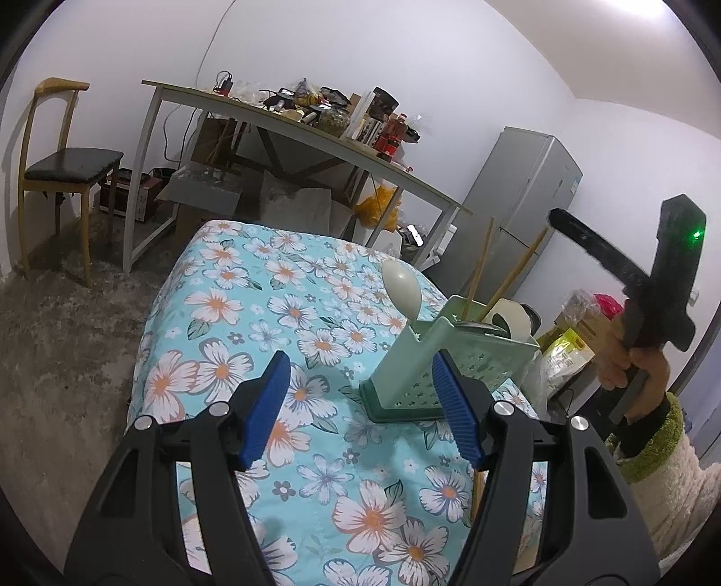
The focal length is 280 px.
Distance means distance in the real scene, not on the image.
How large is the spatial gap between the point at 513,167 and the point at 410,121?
3.061ft

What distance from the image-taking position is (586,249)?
17.6 cm

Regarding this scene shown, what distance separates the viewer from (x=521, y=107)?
1907 mm

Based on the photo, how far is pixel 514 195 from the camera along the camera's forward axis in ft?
5.924

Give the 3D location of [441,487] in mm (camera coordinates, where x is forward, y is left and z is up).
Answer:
(219, -80, -204)

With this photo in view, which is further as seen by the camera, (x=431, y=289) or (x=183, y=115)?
(x=183, y=115)

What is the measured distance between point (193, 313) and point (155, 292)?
2.745 feet

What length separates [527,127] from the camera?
202.7 cm

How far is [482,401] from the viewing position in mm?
83

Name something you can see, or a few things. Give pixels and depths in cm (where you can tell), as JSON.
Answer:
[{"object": "white spoon", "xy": [401, 284], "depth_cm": 25.2}, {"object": "grey fridge", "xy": [518, 203], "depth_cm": 175.6}, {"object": "floral tablecloth", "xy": [253, 316], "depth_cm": 31.1}, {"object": "pale green perforated utensil holder", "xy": [455, 365]}]

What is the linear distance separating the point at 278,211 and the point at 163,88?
742 mm

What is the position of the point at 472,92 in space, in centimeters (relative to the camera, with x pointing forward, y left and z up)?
(180.2, -94.6, 166.1)

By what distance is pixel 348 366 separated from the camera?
0.324m

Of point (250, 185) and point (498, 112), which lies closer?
point (250, 185)

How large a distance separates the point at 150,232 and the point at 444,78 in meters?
2.335

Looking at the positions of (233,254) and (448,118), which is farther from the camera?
(448,118)

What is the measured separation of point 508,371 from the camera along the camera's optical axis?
30.7 centimetres

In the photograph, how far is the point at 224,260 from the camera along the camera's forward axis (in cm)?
37.3
